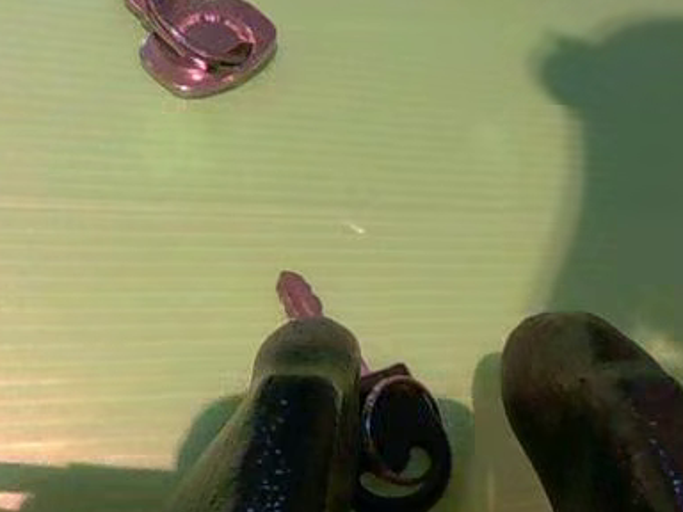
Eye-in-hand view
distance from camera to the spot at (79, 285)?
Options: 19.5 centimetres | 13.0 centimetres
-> 13.0 centimetres
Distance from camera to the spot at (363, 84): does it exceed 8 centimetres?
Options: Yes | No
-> Yes
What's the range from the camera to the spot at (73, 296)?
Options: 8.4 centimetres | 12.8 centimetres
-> 12.8 centimetres
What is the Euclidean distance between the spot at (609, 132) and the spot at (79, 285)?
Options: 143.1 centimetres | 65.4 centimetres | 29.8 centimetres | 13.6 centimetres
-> 13.6 centimetres
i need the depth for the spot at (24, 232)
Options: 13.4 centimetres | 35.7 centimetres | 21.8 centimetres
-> 13.4 centimetres
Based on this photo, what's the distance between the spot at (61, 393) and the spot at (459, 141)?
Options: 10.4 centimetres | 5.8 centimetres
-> 10.4 centimetres
